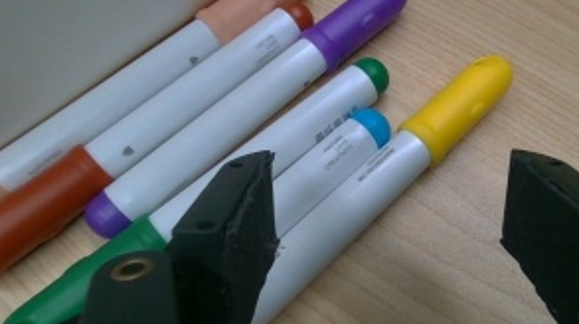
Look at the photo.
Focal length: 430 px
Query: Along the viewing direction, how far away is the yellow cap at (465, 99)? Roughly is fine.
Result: approximately 14cm
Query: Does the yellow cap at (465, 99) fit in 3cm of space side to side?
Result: yes
